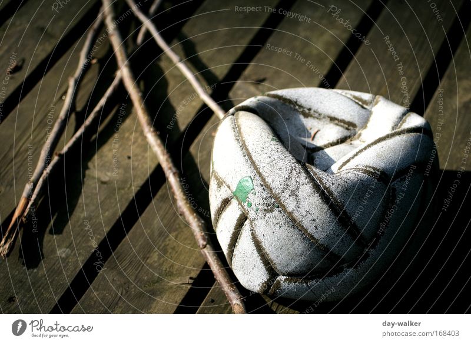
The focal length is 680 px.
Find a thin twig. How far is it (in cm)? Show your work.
Position in the image: (70, 145)
Endpoints: (23, 220), (119, 72)
Size in pixels = √((119 - 23)² + (220 - 72)²) = 176 px
Actual size ≈ 17.6 cm
Distance = focal length × actual size / size in pixels = 680 × 17.6 / 176 = 68.0 cm
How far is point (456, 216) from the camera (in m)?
0.624
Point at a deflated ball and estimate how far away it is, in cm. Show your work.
Position in the image: (317, 188)
Endpoints: (222, 245), (428, 125)
Size in pixels = √((428 - 222)² + (245 - 125)²) = 238 px
Actual size ≈ 19.1 cm
Distance = focal length × actual size / size in pixels = 680 × 19.1 / 238 = 54.6 cm
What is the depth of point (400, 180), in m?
0.538
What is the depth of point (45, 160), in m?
0.664
